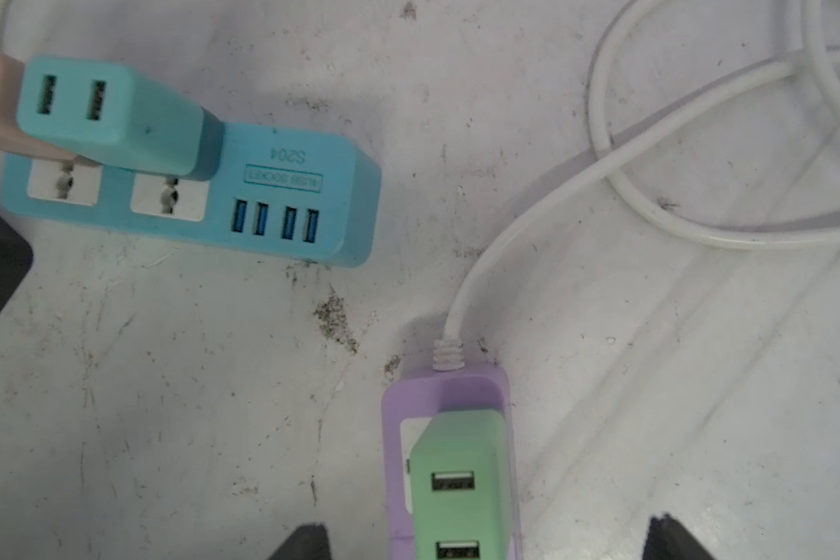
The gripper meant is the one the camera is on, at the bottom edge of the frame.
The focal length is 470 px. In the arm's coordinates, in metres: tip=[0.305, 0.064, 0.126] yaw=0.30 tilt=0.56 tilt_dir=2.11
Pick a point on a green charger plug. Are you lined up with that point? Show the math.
Green charger plug: at (460, 450)
Going straight down, the gripper lands at: (495, 482)
Error right in the image: about -0.009 m
Error up in the image: about 0.008 m
Image right, in the arm's axes = (cos(yaw), sin(yaw)) = (cos(0.30), sin(0.30)) = (0.955, 0.296)
Image up, in the arm's axes = (-sin(yaw), cos(yaw)) = (-0.296, 0.955)
Move = error right * image right + error up * image up = -0.009 * (0.955, 0.296) + 0.008 * (-0.296, 0.955) = (-0.011, 0.005) m
Target = tip + move = (0.305, 0.064) + (-0.011, 0.005) = (0.294, 0.069) m
Length of the move = sqrt((-0.011)^2 + 0.005^2) = 0.012 m
Lined up (within 0.02 m)? 0.012 < 0.02, so yes
